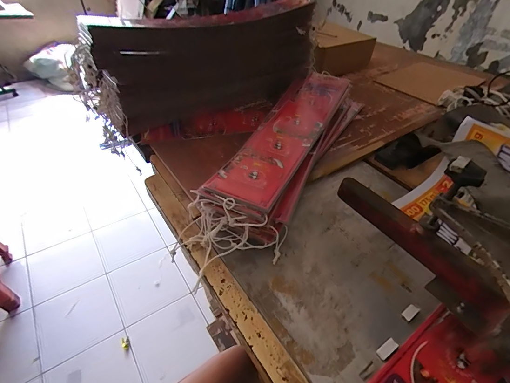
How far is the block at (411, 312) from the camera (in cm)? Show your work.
Endpoints: (416, 306), (404, 319)
Real size ≈ 2.4 cm
Apparent size = sqrt((416 - 404)^2 + (319 - 306)^2) = 18 px
Focal length ≈ 290 px
Distance = focal length * real size / apparent size = 290 * 2.4 / 18 = 38.7 cm
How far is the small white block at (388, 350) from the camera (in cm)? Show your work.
Endpoints: (378, 357), (395, 341)
Real size ≈ 2.8 cm
Apparent size = sqrt((395 - 378)^2 + (357 - 341)^2) = 23 px
Distance = focal length * real size / apparent size = 290 * 2.8 / 23 = 35.3 cm
